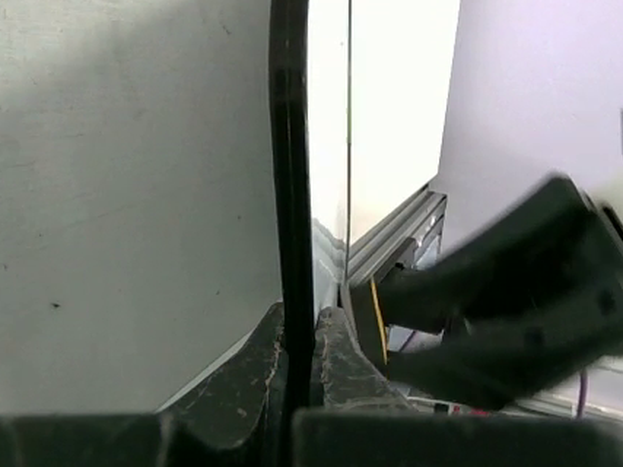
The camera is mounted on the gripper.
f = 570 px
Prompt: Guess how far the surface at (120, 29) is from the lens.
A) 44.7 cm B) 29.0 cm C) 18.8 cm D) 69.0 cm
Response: C

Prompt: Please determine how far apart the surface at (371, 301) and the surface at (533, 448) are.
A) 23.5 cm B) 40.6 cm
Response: A

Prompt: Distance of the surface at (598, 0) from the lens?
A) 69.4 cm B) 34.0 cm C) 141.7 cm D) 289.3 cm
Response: A

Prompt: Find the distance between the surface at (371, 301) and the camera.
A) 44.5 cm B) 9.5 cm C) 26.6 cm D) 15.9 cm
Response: C

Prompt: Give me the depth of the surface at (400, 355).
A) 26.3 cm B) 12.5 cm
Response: A

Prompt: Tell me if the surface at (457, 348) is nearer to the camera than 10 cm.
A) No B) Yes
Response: A

